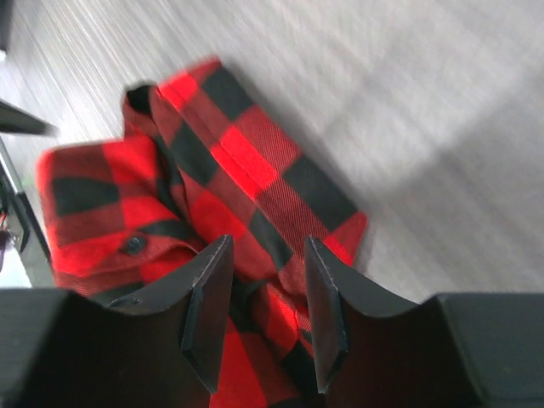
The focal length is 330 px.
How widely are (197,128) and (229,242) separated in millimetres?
87

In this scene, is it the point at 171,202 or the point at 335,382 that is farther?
the point at 171,202

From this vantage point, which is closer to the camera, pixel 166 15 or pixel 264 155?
pixel 264 155

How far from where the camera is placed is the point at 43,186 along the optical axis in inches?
8.80

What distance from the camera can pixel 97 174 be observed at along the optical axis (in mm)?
227

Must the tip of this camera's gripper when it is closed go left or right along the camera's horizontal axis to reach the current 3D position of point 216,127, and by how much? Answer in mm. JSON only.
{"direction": "left", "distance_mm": 29}

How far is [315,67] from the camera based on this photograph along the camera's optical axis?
0.170 meters

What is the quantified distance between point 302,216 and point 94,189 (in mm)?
141

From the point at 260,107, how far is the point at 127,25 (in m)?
0.159

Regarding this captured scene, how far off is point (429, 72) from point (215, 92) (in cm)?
11.2

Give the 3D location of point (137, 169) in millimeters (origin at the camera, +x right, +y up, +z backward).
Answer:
(-95, 24, -232)

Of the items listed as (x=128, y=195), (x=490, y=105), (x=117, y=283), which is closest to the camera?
(x=490, y=105)

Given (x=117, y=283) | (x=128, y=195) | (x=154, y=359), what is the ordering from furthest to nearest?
(x=128, y=195) > (x=117, y=283) > (x=154, y=359)

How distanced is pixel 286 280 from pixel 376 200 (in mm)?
67

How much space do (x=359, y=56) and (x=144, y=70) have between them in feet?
0.604

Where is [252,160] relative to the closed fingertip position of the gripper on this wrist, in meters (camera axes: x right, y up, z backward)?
(-0.008, 0.041, -0.025)

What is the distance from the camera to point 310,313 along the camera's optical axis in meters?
0.113

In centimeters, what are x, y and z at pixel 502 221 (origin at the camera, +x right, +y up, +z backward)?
(9.1, -0.7, -13.1)

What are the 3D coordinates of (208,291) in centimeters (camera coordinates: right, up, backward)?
(-1.7, -2.4, -8.9)

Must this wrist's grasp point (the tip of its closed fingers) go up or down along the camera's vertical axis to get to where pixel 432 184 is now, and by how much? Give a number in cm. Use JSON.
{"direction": "up", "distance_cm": 2.6}

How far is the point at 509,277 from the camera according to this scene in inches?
5.21

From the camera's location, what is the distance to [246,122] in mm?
179

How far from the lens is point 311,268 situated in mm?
114

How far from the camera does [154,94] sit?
0.221 m

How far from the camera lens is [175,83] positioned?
0.669 feet

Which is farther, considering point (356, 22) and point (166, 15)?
point (166, 15)

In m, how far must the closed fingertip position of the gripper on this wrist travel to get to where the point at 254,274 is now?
0.060
